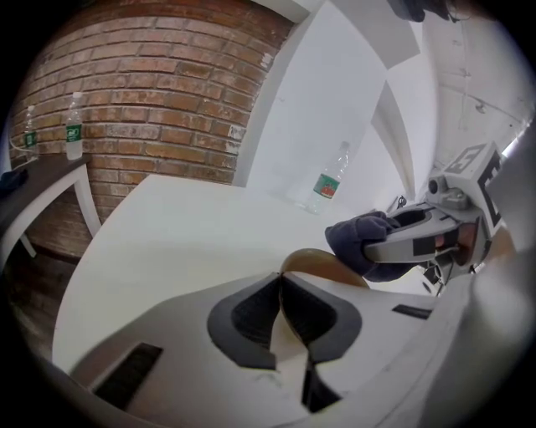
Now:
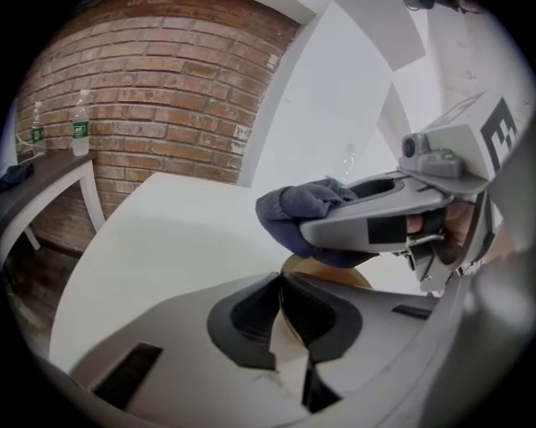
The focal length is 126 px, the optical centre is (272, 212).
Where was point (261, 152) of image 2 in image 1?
[255, 152]
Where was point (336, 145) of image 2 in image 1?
[330, 144]
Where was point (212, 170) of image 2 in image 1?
[207, 170]
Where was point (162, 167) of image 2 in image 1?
[157, 169]
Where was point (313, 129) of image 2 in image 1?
[307, 128]
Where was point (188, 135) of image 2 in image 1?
[182, 136]
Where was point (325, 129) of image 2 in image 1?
[319, 127]
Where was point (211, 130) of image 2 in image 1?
[205, 131]
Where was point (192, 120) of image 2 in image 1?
[185, 121]
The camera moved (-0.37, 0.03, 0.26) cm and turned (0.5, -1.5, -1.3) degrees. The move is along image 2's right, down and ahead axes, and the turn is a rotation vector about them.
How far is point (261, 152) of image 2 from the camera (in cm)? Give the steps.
Match in image 1: (255, 152)
Lens distortion: small
Without the rotation = (255, 152) rotated by (-0.5, 1.5, 1.3) degrees = (260, 153)
Parallax in x = 260 - 261 = -1 px, too small to triangulate
Estimated depth ≈ 31.1 cm
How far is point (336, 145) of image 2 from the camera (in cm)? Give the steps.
Match in image 1: (330, 144)
Lens distortion: too large to triangulate
Estimated depth ≈ 37.1 cm
